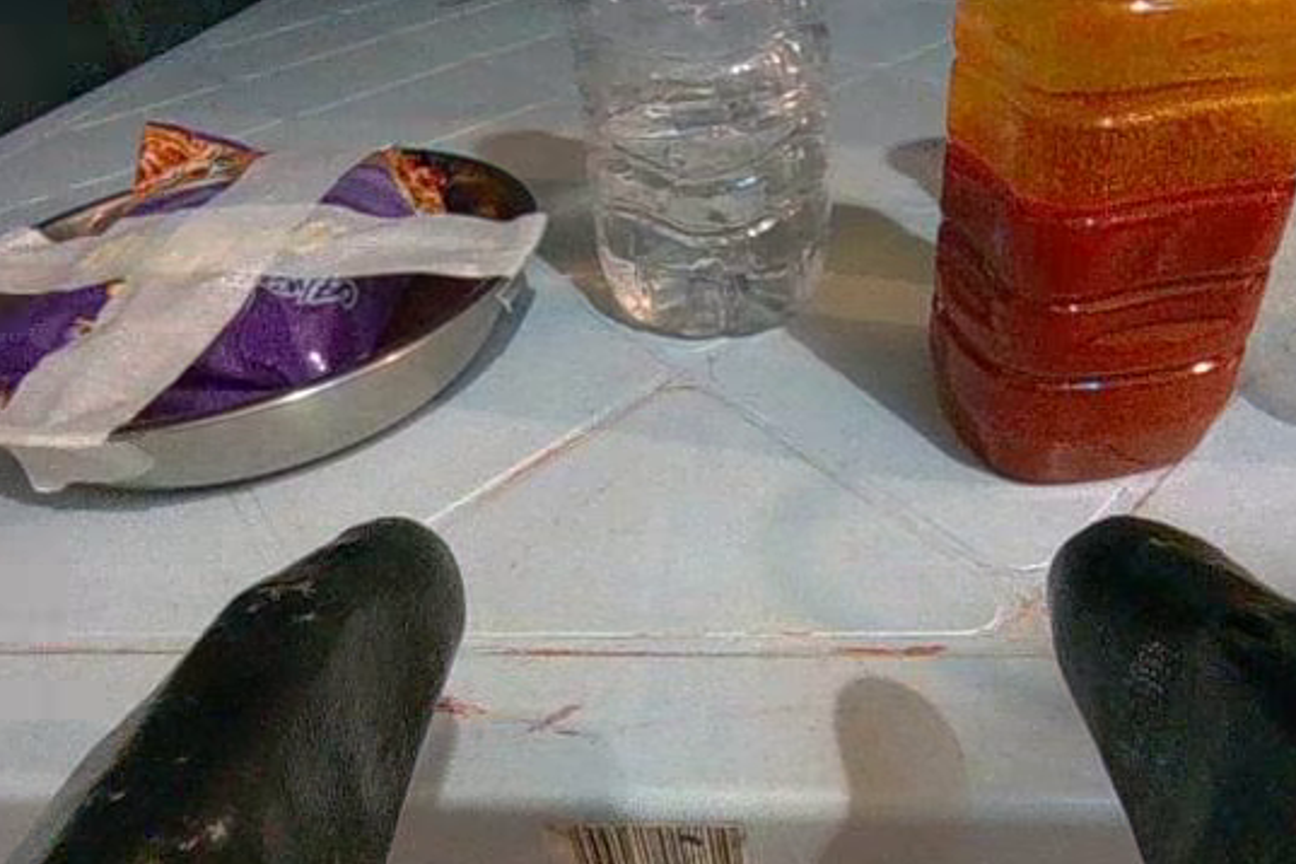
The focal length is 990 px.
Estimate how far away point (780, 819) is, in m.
0.148
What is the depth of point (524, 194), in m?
0.274
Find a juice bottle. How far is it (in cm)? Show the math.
Pixel: (1145, 216)
Edge pixels: (941, 195), (1290, 221)
Span in pixels = √((1290 - 941)² + (221 - 195)²) = 350 px
Real span ≈ 5.9 cm
Distance = focal length · real span / span in pixels = 990 · 5.9 / 350 = 16.7 cm
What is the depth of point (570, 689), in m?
0.168
